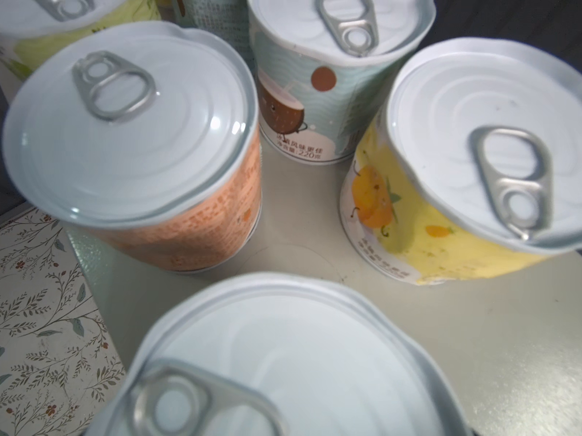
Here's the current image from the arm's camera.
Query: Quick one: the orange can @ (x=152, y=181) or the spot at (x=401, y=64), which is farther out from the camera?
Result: the spot at (x=401, y=64)
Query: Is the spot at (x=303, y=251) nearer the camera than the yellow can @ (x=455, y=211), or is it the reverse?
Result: the yellow can @ (x=455, y=211)
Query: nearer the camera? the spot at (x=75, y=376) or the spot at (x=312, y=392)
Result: the spot at (x=312, y=392)
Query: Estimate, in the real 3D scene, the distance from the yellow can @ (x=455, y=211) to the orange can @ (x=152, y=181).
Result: 8.7 cm
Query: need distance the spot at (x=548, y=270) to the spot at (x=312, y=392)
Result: 14.0 cm
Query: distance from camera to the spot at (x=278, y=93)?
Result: 10.9 cm
